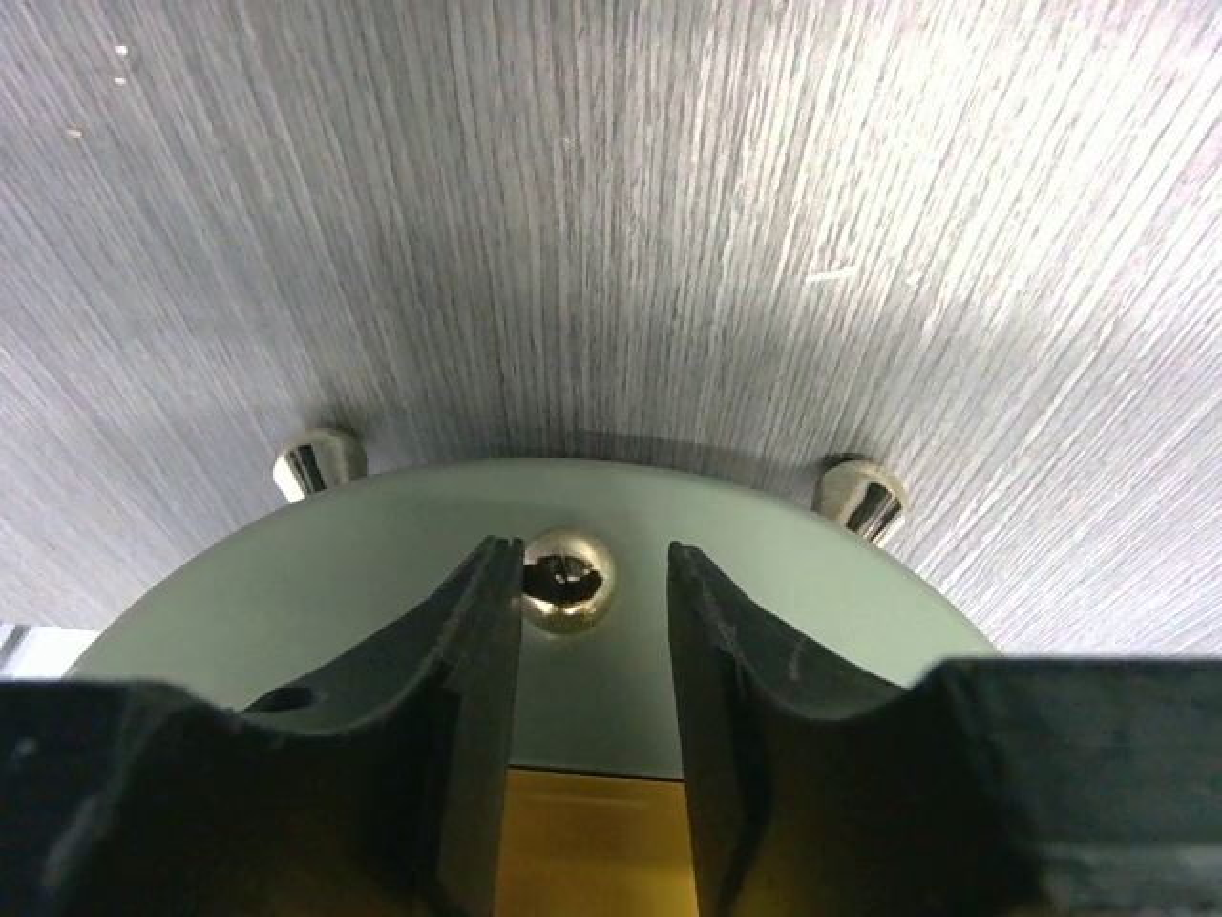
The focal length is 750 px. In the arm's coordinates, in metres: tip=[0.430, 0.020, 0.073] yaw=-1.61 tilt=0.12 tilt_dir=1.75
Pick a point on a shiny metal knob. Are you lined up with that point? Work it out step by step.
Shiny metal knob: at (569, 579)
Spot straight below the gripper: (625, 350)
Gap right in the picture ≈ -0.006 m
Gap up in the picture ≈ -0.008 m
Picture right, in the arm's axes = (cos(yaw), sin(yaw)) = (cos(-1.61), sin(-1.61)) = (-0.039, -0.999)
Picture up, in the arm's axes = (-sin(yaw), cos(yaw)) = (0.999, -0.039)
Move = gap right × picture right + gap up × picture up = -0.006 × (-0.039, -0.999) + (-0.008) × (0.999, -0.039) = (-0.008, 0.006) m
New position = tip + move = (0.430, 0.020) + (-0.008, 0.006) = (0.422, 0.026) m
Distance to move = √((-0.008)² + 0.006²) = 0.010 m
Lined up (within 0.02 m)? 0.010 < 0.02, so yes
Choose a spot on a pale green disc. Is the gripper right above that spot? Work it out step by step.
Pale green disc: at (382, 574)
Spot straight below the gripper: (625, 350)
Gap right in the picture ≈ -0.047 m
Gap up in the picture ≈ -0.015 m
Picture right, in the arm's axes = (cos(yaw), sin(yaw)) = (cos(-1.61), sin(-1.61)) = (-0.039, -0.999)
Picture up, in the arm's axes = (-sin(yaw), cos(yaw)) = (0.999, -0.039)
Move = gap right × picture right + gap up × picture up = -0.047 × (-0.039, -0.999) + (-0.015) × (0.999, -0.039) = (-0.013, 0.048) m
New position = tip + move = (0.430, 0.020) + (-0.013, 0.048) = (0.417, 0.068) m
Distance to move = √((-0.013)² + 0.048²) = 0.050 m
Lined up (within 0.02 m)? 0.050 ≥ 0.02, so no
